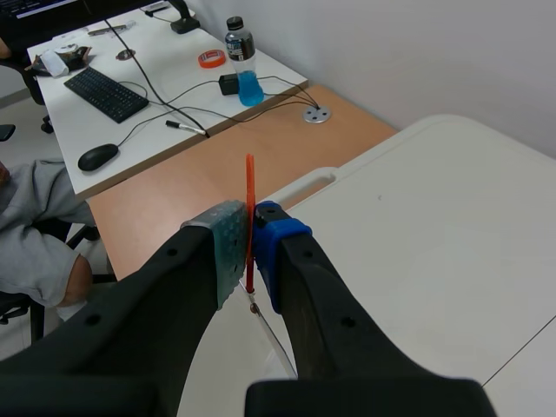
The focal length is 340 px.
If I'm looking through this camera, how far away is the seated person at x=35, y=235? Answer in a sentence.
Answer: I'd say 96.9 centimetres.
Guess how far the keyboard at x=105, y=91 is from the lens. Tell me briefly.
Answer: Somewhere near 107.8 centimetres.
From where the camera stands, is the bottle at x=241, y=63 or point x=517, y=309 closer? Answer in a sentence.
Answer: The closer one is point x=517, y=309.
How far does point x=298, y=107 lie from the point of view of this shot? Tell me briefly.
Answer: Depth: 92.9 centimetres.
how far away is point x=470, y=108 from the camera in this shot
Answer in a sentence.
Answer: It's 62.9 centimetres away.
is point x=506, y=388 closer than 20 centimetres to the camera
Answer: Nope.
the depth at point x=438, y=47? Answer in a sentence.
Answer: Point x=438, y=47 sits about 61.4 centimetres away.
